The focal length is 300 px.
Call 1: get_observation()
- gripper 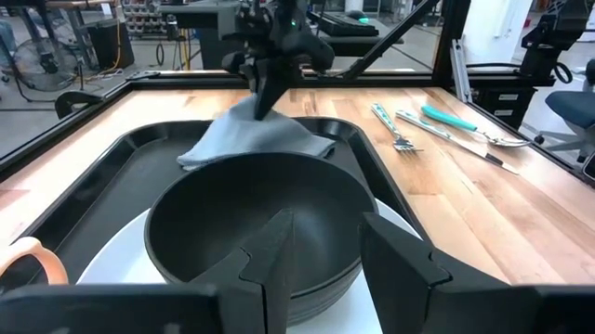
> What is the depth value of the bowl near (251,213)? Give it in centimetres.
27.4 centimetres
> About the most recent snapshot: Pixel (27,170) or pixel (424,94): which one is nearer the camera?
pixel (27,170)
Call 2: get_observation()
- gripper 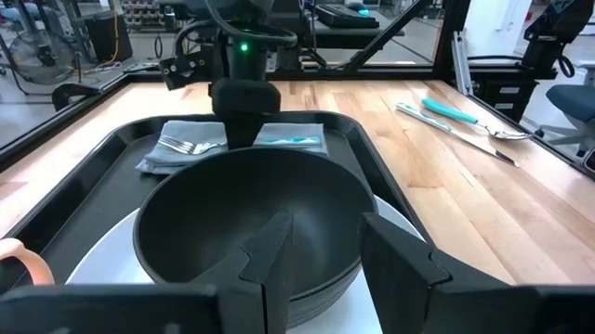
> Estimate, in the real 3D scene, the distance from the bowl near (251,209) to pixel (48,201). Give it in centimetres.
21.3 centimetres
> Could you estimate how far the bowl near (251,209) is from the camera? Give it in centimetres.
26.5 centimetres
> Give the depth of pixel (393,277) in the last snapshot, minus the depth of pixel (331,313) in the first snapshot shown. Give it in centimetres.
-14.5 centimetres
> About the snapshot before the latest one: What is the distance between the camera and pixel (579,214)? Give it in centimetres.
32.2 centimetres
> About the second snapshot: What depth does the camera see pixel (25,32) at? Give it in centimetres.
307.1 centimetres
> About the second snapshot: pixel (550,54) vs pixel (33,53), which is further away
pixel (33,53)
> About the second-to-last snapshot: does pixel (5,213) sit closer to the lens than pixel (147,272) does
nope
